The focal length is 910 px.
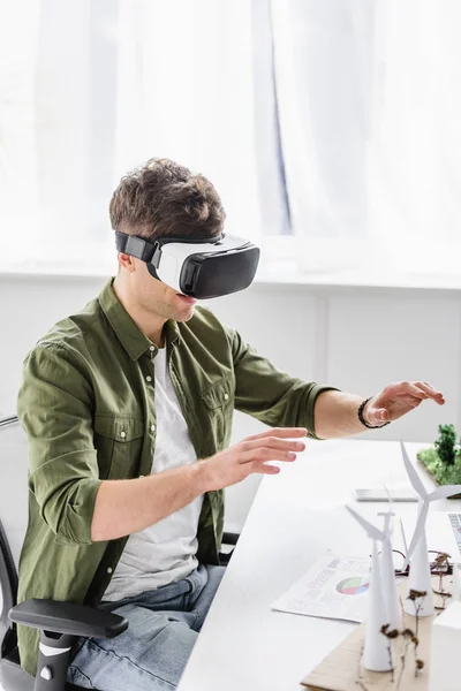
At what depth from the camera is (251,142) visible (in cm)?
306

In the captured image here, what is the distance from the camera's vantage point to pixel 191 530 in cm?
192

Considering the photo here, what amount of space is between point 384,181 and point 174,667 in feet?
6.47

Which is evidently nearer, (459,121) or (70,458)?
(70,458)

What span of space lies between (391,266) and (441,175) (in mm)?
342

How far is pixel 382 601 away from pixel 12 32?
2559 mm

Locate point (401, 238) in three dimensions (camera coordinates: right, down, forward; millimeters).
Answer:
(578, -360, 3057)

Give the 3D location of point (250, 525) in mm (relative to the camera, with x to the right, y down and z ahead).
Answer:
(43, 384, 1930)

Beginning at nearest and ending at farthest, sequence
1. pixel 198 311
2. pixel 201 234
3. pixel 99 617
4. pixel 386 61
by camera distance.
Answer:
pixel 99 617 → pixel 201 234 → pixel 198 311 → pixel 386 61

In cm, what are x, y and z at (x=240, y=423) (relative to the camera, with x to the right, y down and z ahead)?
(3, 28, 323)

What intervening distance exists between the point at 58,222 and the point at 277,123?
0.84 m

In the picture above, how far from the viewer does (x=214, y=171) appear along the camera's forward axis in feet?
10.1

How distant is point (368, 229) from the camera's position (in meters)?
3.07

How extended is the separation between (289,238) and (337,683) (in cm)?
211

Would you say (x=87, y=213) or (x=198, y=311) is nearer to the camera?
(x=198, y=311)

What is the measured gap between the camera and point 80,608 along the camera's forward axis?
154 cm

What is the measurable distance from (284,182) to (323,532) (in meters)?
1.54

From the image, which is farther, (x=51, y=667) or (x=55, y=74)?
(x=55, y=74)

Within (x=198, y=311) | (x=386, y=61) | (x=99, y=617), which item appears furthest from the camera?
(x=386, y=61)

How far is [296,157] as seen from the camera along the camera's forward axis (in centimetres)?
302

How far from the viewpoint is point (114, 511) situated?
5.03ft

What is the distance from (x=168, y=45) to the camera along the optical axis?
3.03 m

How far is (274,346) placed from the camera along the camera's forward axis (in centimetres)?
317
